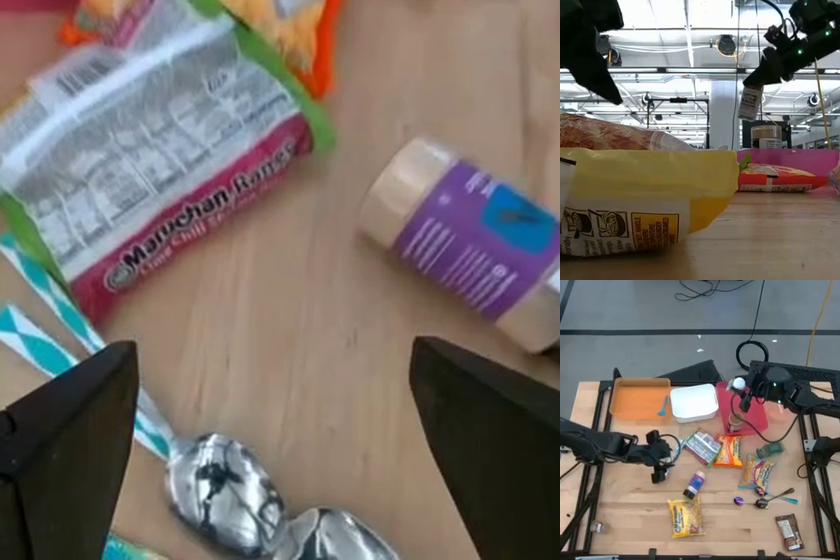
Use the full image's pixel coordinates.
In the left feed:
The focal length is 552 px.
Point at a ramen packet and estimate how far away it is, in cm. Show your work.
Position in the image: (156, 151)
Edges: (20, 237), (249, 58)
Apparent span = √((249 - 20)² + (237 - 58)²) = 291 px
Physical span ≈ 12.9 cm
Distance = focal length × physical span / apparent span = 552 × 12.9 / 291 = 24.5 cm
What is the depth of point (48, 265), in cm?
23.3
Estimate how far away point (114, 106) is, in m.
0.227
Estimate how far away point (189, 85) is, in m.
0.239
